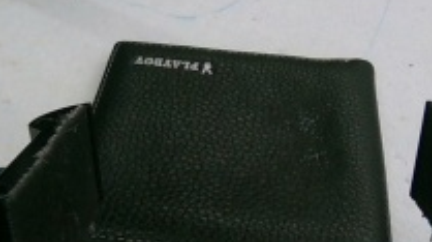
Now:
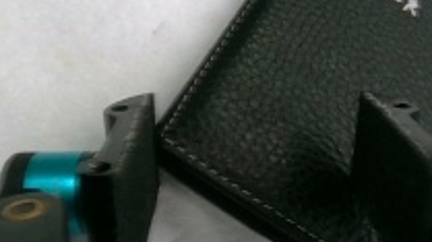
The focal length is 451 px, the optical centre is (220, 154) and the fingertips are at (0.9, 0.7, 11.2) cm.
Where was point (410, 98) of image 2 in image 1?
[223, 129]
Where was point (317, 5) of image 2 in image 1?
[141, 99]
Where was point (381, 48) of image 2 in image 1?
[193, 106]
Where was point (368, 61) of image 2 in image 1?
[187, 119]
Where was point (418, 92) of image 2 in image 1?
[228, 122]
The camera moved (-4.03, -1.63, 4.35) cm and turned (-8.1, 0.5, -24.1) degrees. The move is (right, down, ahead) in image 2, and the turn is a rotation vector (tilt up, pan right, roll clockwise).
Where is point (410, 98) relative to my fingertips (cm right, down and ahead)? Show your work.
Same point in image 1: (223, 129)
Lens distortion: small
Without the rotation = (223, 129) rotated by (8.1, -0.5, 24.1) degrees = (243, 69)
Shift in x = 243 − 410 = -167 px
Pixels from centre = 243 − 220 = 23 px
Depth = (focal length × move right − pixels from centre × move ahead) / shift = (451 × (-4.03) − 23 × 4.35) / (-167) = (-1817.53 − 100.05) / (-167) = -1917.58 / (-167) = 11.5 cm
Right of the camera = (x − centre x) × depth / focal length = (410 − 220) × 11.5 / 451 = 4.8 cm
Down from the camera = (y − centre y) × depth / focal length = (98 − 154) × 11.5 / 451 = -1.4 cm
From the fingertips = (right, down, depth) − fingertips = (4.8, -1.4, 11.5) − (0.9, 0.7, 11.2) = (3.9, -2.1, 0.3) cm
Would closing now pinch that exact spot? no
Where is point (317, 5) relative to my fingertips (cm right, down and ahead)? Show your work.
Same point in image 1: (141, 99)
Lens distortion: small
Without the rotation = (141, 99) rotated by (8.1, -0.5, 24.1) degrees = (178, 5)
Shift in x = 178 − 317 = -139 px
Pixels from centre = 178 − 220 = -42 px
Depth = (focal length × move right − pixels from centre × move ahead) / shift = (451 × (-4.03) − (-42) × 4.35) / (-139) = (-1817.53 − (-182.7)) / (-139) = -1634.83 / (-139) = 11.8 cm
Right of the camera = (x − centre x) × depth / focal length = (317 − 220) × 11.8 / 451 = 2.5 cm
Down from the camera = (y − centre y) × depth / focal length = (5 − 154) × 11.8 / 451 = -3.9 cm
From the fingertips = (right, down, depth) − fingertips = (2.5, -3.9, 11.8) − (0.9, 0.7, 11.2) = (1.6, -4.6, 0.6) cm
Would closing now pinch that exact spot? no
